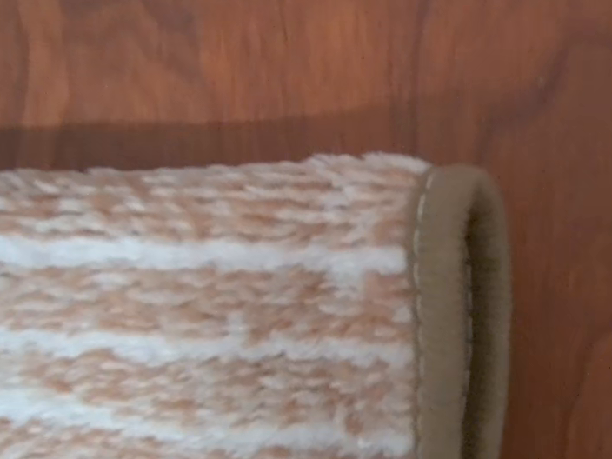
The dishcloth at pixel [43, 449] sits 108mm from the camera.
In this image, the depth of the point at [555, 445] is roughly 92mm.
The range from the camera to the point at [8, 179] is 114mm.
Going straight from the dishcloth at pixel [43, 449] to the point at [555, 445] covers 86mm.
Relative to the camera, the point at [430, 118] sits at a depth of 100mm.
The camera's distance to the point at [243, 332] comes out to 97mm.
